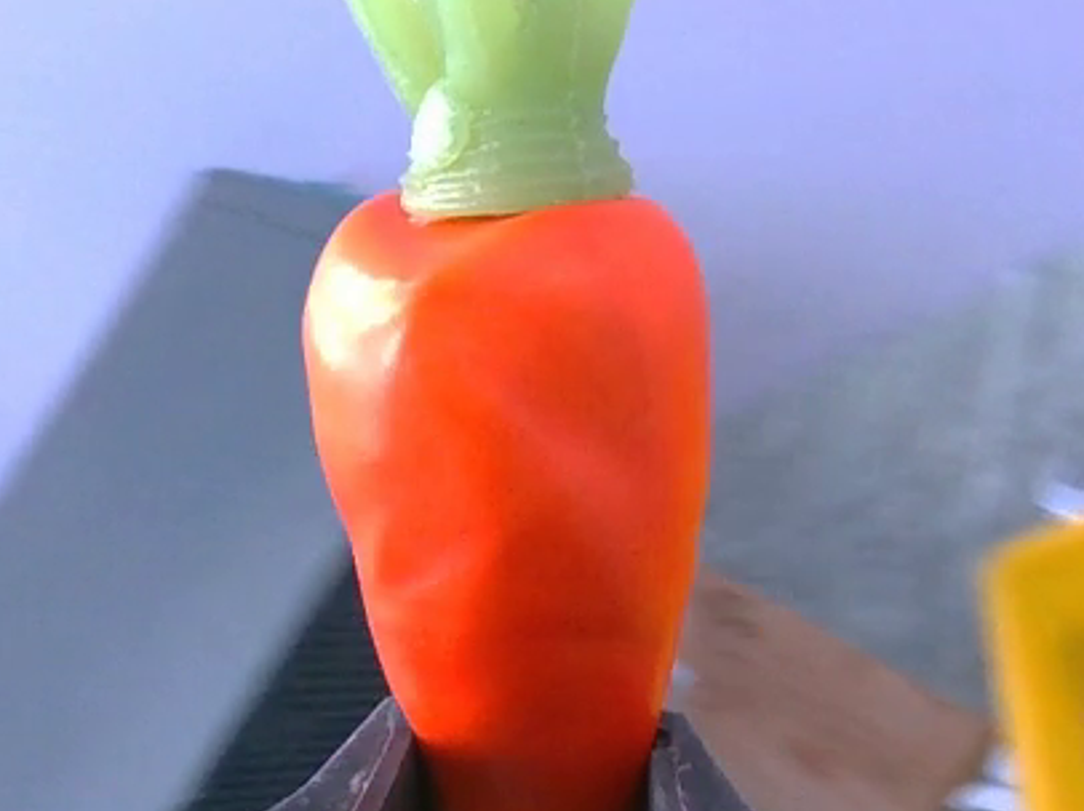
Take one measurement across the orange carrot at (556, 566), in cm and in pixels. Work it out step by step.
Physical size ≈ 3.3 cm
Edge pixels: (356, 566), (692, 566)
Size in pixels = 692 - 356 = 336 px
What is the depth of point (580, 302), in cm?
9.5
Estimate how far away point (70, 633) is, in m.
0.41
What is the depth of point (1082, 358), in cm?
59.2
